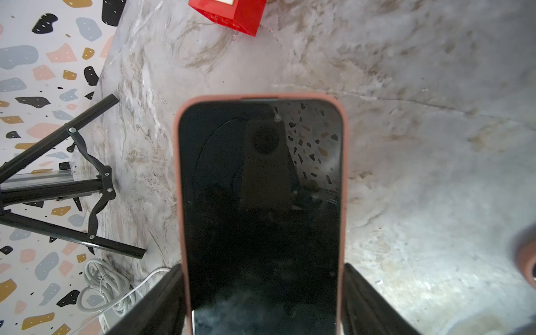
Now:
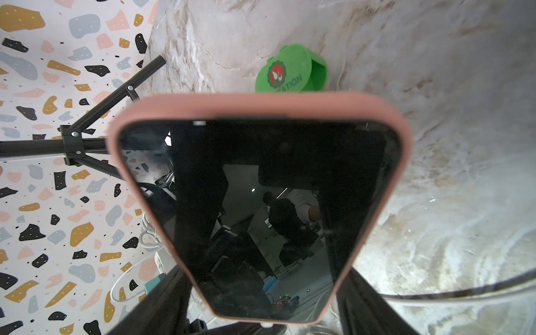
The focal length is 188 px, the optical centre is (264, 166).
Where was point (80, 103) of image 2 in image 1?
[8, 136]
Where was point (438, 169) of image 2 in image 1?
[382, 254]
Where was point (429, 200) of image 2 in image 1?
[376, 282]
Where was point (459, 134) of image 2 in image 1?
[397, 225]
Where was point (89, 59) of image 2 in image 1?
[22, 90]
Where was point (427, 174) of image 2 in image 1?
[373, 258]
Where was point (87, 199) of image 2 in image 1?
[10, 249]
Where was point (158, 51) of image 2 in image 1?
[111, 89]
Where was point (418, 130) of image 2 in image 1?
[363, 215]
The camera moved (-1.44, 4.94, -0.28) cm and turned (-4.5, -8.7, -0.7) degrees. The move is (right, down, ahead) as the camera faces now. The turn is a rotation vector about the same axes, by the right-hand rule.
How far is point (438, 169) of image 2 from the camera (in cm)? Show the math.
Same point in image 1: (382, 254)
Lens distortion: small
Corrected for the turn = (382, 254) rotated by (4.5, 8.7, 0.7) degrees = (420, 247)
Shift in y = 247 − 169 = 78 px
Pixels from centre = 247 − 166 = 81 px
Depth = (focal length × move down − pixels from centre × move ahead) ÷ shift = (188 × 4.94 − 81 × (-0.28)) ÷ 78 = (928.72 − (-22.68)) ÷ 78 = 951.4 ÷ 78 = 12.2 cm
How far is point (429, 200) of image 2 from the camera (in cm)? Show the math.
Same point in image 1: (376, 282)
Lens distortion: small, but non-square pixels can throw off triangulation
Depth by eye ≈ 13.6 cm
